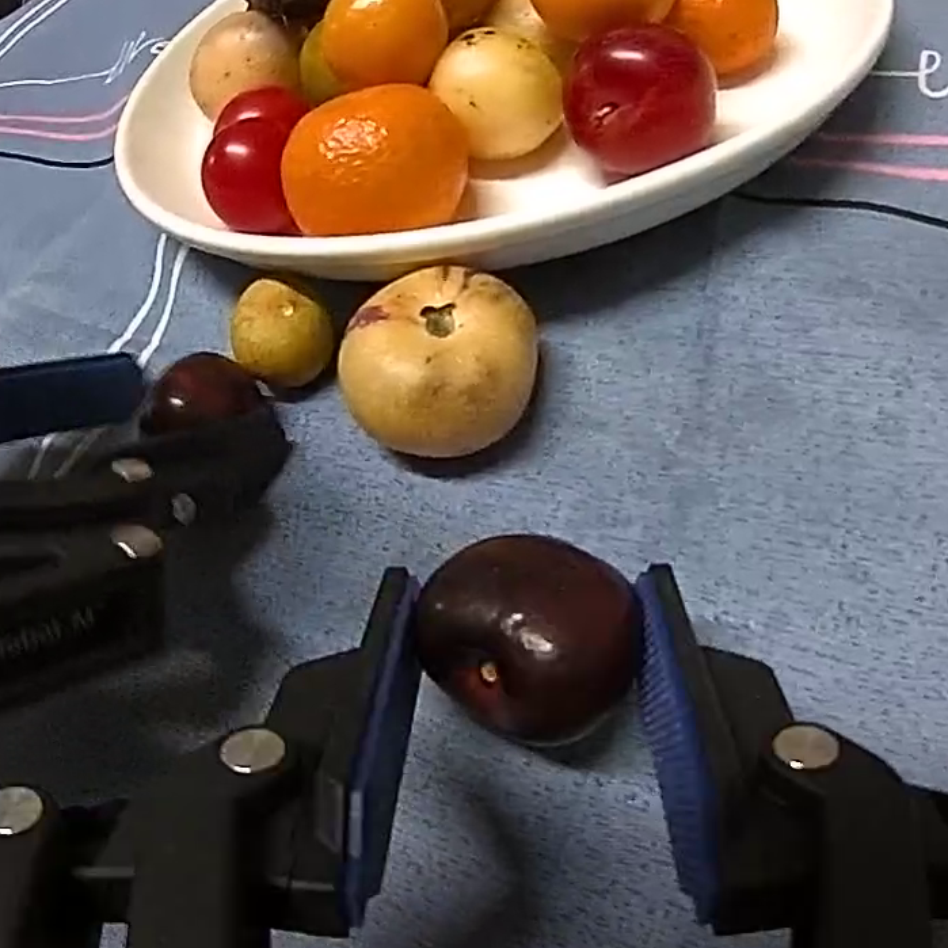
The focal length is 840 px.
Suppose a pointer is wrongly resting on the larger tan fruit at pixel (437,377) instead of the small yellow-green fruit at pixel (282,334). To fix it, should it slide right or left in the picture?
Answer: left
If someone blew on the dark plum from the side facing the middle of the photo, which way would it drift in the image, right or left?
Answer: left
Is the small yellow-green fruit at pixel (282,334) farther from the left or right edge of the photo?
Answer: right
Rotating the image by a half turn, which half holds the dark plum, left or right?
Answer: right
